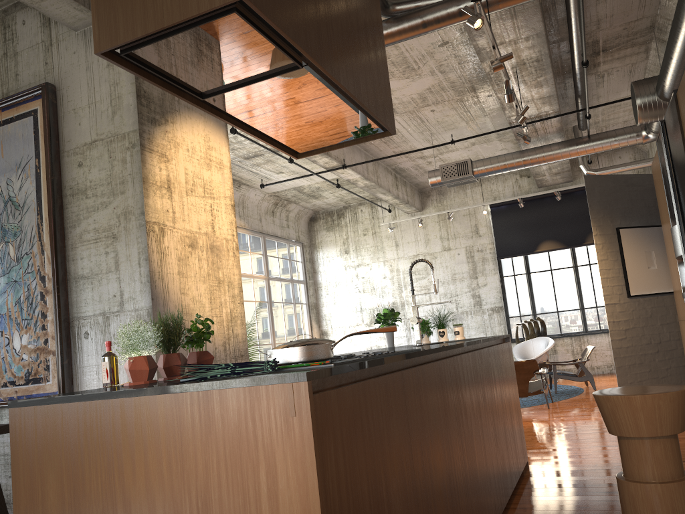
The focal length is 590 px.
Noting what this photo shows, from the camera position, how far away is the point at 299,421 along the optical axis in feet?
5.65

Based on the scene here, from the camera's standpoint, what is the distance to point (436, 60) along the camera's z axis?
28.2 ft

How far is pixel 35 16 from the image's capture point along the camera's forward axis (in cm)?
611

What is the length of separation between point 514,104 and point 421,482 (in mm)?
5364

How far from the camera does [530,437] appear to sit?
7082mm

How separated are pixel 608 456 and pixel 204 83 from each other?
16.8ft

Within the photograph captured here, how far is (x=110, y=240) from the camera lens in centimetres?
552

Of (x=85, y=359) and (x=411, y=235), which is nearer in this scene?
(x=85, y=359)

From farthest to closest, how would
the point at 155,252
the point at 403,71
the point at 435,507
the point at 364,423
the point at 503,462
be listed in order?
the point at 403,71
the point at 155,252
the point at 503,462
the point at 435,507
the point at 364,423

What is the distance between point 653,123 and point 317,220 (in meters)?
9.67

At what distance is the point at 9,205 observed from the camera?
19.7ft

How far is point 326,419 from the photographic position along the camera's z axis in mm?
1796

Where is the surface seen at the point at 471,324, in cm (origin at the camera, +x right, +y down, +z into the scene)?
(333, 124, 1523)

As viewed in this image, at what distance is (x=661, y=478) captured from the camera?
261 centimetres

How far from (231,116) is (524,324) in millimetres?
12457

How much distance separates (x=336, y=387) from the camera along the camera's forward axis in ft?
6.62

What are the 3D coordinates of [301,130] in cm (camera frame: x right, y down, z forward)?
(-23, -80, 328)

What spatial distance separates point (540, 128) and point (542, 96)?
151 centimetres

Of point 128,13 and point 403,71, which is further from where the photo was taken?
point 403,71

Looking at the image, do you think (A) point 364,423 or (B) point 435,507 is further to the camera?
(B) point 435,507

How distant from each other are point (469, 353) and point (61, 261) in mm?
3987

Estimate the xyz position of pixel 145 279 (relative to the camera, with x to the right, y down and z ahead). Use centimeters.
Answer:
(-177, 3, 532)

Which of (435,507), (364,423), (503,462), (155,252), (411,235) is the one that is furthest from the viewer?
(411,235)
